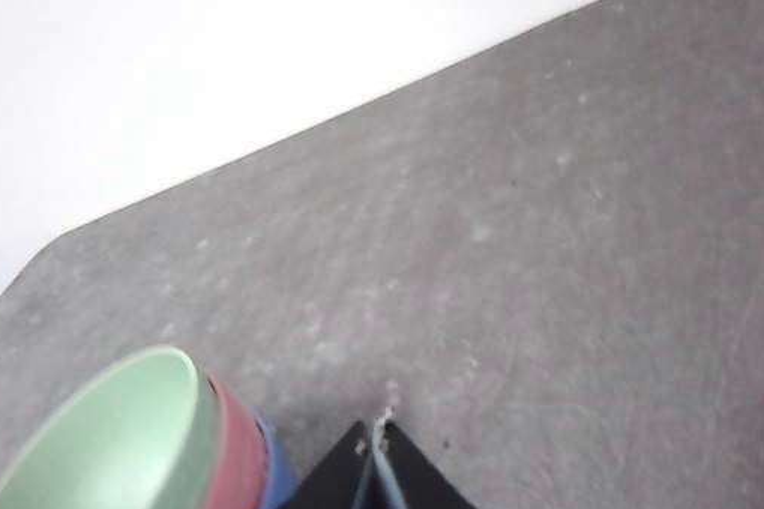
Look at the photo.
How far into the scene is the green bowl seen at (102, 490), counting from the camera? -> 37.3 cm
Relative to my fingertips, how far to the side is the green bowl seen at (102, 490)? -> 14.8 cm left
End effector frame, image vertical: up or down toward the green bowl seen at (102, 490)? -> Down
